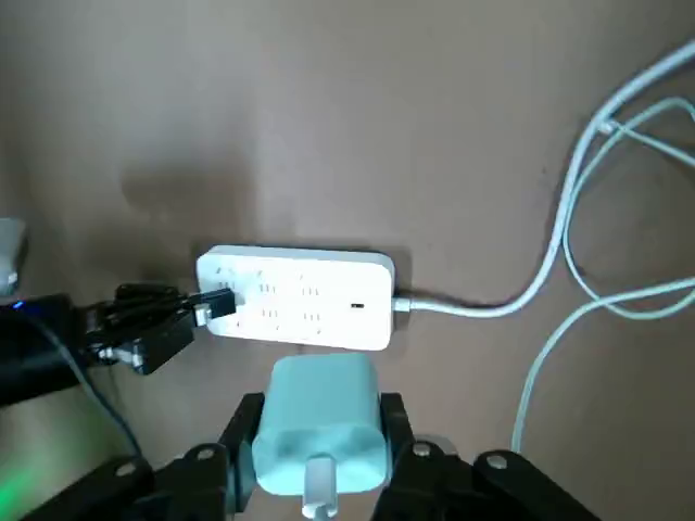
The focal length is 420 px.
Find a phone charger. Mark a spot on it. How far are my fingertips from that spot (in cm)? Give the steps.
Where the fingertips would meet: pixel (325, 409), depth ~ 15.6 cm
Phone charger: pixel (316, 423), depth ~ 12.6 cm
Forward = object depth - fingertip depth = 12.6 - 15.6 = -3.0 cm
Right of the fingertips ~ -0.1 cm
Down from the fingertips ~ -0.6 cm
Total distance = sqrt(forward**2 + right**2 + down**2) = sqrt((-3.0)**2 + (-0.1)**2 + (-0.6)**2) = 3.1 cm
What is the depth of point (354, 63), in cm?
33.3
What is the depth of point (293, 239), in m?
0.397
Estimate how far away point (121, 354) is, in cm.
30.7
